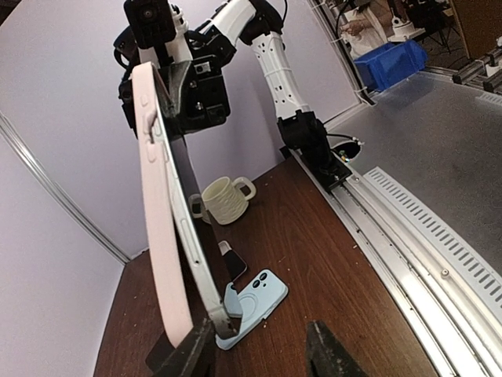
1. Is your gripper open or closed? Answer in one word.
Open
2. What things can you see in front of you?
Robot arm, mug, phones, long pink object, blue bin
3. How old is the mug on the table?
Can't tell from a photo
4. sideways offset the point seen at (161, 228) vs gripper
left: 1.5 inches
